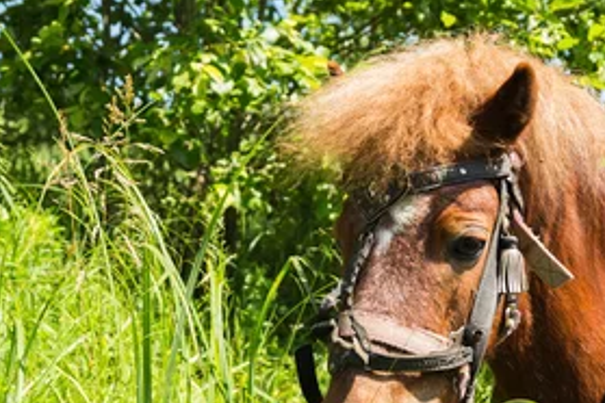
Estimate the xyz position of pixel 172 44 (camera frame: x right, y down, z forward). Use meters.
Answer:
(-0.60, -0.72, 4.64)

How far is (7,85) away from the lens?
15.9ft

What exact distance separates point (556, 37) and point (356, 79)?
2.92 metres

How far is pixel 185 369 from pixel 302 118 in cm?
70

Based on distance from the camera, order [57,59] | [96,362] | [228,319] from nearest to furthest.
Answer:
1. [96,362]
2. [228,319]
3. [57,59]

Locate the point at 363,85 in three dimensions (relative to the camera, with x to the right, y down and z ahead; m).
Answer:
(0.14, -0.27, 2.36)

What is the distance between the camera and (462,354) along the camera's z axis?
1.98 m

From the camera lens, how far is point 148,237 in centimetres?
218

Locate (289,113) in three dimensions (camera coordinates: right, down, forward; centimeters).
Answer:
(-4, -29, 337)

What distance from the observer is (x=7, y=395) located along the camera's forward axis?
2.24 metres

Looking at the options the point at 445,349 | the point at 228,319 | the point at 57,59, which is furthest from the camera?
the point at 57,59

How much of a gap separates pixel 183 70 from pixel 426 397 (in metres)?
2.85

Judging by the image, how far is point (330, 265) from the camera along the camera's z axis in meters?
5.25

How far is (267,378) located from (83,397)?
36.3 inches

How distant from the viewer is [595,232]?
240 cm

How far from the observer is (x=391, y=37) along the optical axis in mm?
5906

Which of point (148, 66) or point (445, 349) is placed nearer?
point (445, 349)

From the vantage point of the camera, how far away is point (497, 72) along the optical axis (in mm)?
2359

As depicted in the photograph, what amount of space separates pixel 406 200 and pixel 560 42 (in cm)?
322

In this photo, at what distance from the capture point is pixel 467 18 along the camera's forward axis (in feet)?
17.6

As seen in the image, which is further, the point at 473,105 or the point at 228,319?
the point at 228,319

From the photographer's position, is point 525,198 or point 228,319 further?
point 228,319

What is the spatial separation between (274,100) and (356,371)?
3009 millimetres
